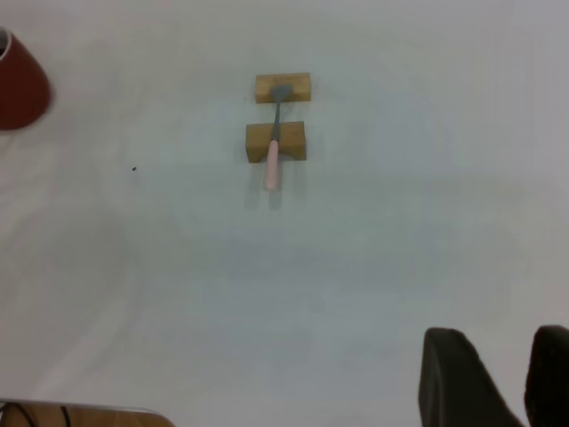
Which lies at the greater depth: the spoon at x=274, y=143 or pixel x=68, y=373?
=> spoon at x=274, y=143
Work out how far pixel x=384, y=231 is from the camera's viewpoint. I need it in cm. Leave out the unit.
=> 52.2
Tell me the distance from the viewpoint to pixel x=29, y=326. I need it in cm. Leave out the unit.
=> 49.8
Give me the depth of pixel x=146, y=307. I need it in cm. Leave out the unit.
=> 49.9
From the camera, how far is pixel x=252, y=126? I need it in cm. Leave out the unit.
=> 56.8
What's the depth of pixel x=16, y=262 in this frame? I need it in cm. Leave out the unit.
=> 53.1
